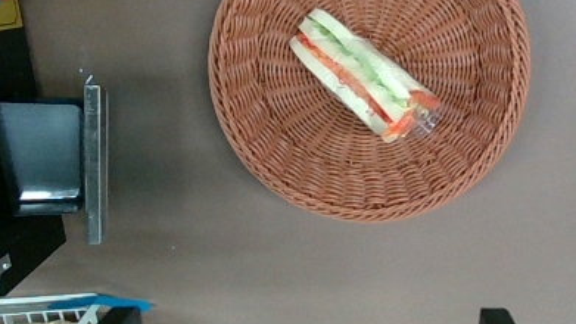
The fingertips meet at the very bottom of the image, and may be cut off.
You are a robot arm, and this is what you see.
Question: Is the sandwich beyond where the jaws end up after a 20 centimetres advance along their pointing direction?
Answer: Yes

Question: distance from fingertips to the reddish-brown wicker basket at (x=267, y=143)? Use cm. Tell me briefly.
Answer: Distance is 41.6 centimetres.

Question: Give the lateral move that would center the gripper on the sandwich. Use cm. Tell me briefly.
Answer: I'd say 2.2 centimetres right.

